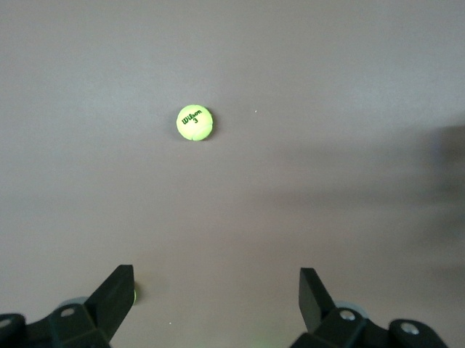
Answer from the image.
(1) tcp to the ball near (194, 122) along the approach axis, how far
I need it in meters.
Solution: 0.370 m
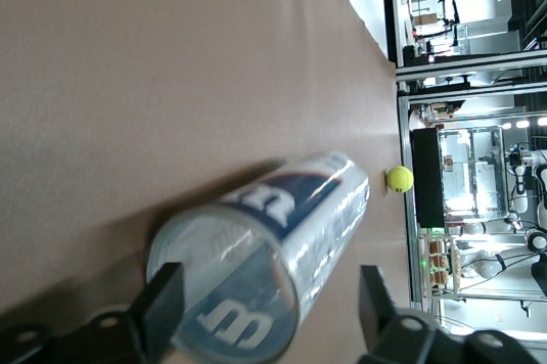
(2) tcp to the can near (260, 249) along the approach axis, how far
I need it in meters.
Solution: 0.037 m
